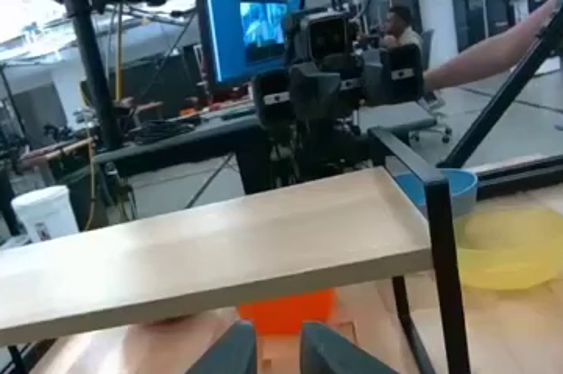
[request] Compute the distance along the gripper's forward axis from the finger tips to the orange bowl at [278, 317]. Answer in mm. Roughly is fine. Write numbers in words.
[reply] Three hundred fifty-three millimetres
